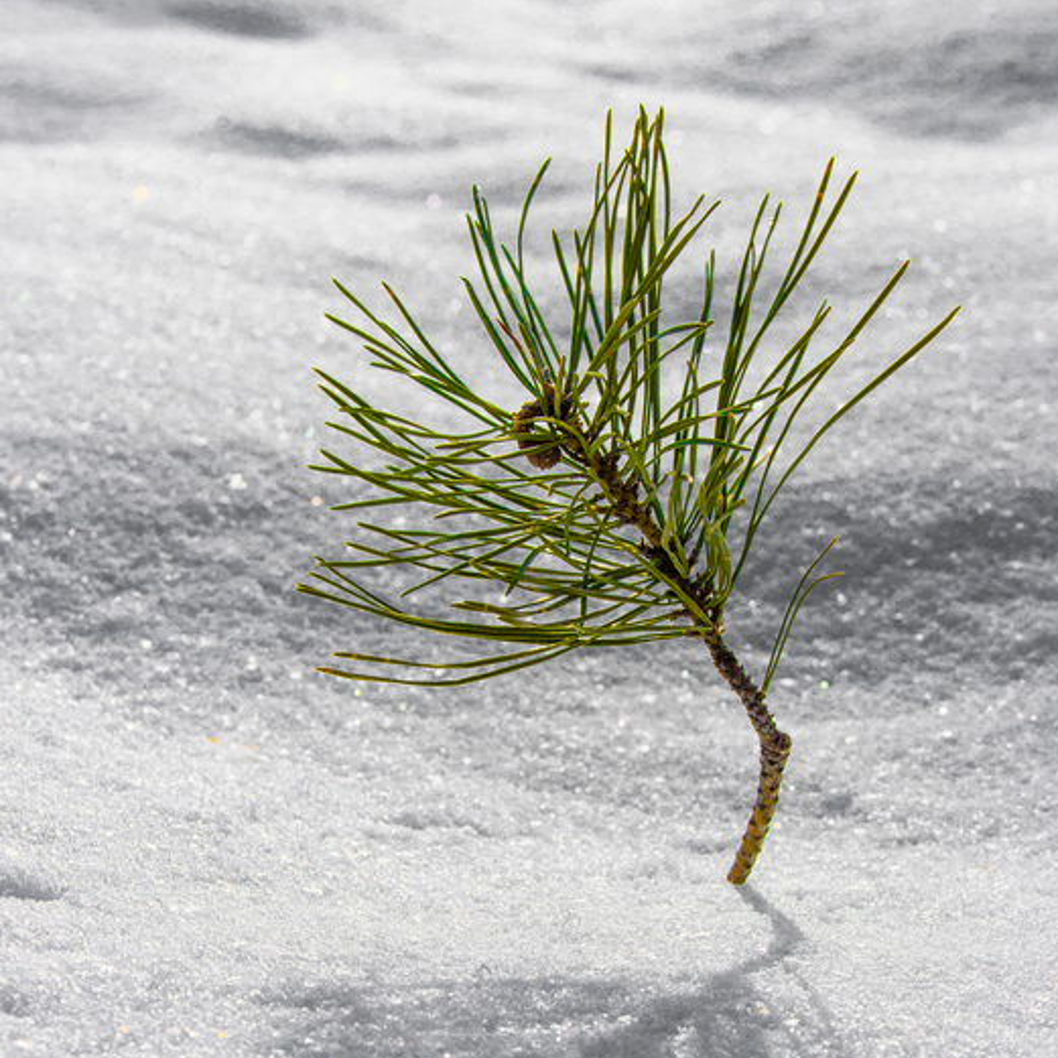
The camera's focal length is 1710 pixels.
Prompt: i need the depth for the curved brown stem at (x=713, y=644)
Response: 10.4 inches

